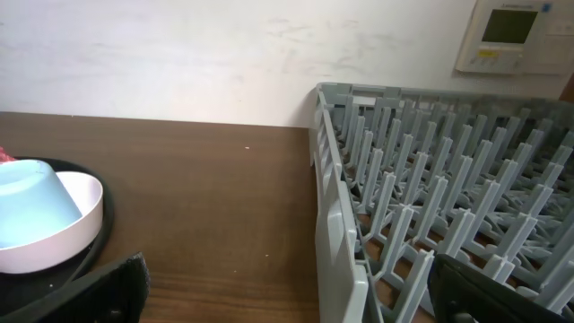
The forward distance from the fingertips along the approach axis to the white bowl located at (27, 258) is 0.126m.
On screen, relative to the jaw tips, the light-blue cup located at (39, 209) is higher.
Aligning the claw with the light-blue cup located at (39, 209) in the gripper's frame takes 0.226m to the left and 0.080m down.
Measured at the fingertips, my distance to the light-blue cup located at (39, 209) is 0.282m.
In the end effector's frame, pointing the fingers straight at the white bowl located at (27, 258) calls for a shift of 0.232m to the left and 0.117m down.
